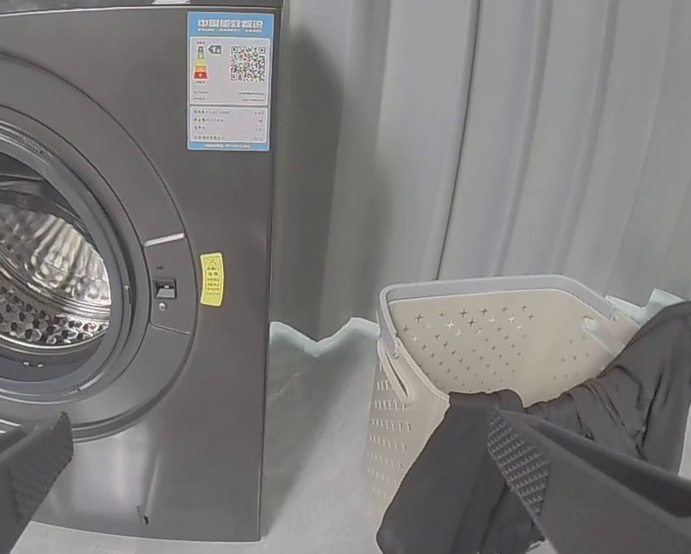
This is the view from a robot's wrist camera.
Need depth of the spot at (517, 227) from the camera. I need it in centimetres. Approximately 114.9 cm.
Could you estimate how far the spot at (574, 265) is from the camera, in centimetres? That's 124.0 cm.
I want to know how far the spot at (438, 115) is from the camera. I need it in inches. I'd say 36.5 in.
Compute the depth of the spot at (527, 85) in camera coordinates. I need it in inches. 36.0 in.
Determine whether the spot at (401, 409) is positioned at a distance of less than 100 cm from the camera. Yes
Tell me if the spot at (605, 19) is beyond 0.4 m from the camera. Yes
